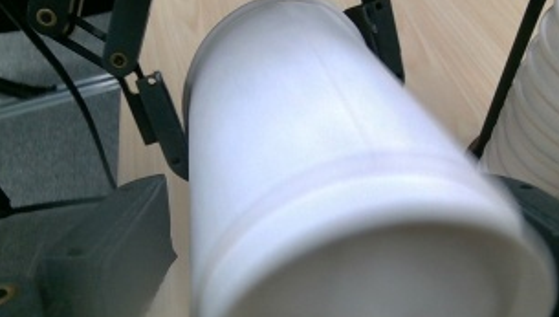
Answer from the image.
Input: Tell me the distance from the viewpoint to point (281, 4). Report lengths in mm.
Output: Roughly 132 millimeters.
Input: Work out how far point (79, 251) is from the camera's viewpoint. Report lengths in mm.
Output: Roughly 62 millimeters.
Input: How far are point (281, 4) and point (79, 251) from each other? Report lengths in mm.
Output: Roughly 101 millimeters.
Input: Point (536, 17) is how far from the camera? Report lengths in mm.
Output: Roughly 182 millimeters.
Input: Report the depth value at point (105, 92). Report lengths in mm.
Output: Roughly 1383 millimeters.
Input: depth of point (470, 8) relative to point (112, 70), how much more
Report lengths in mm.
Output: Roughly 247 millimeters.
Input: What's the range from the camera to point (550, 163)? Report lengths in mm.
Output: Roughly 177 millimeters.
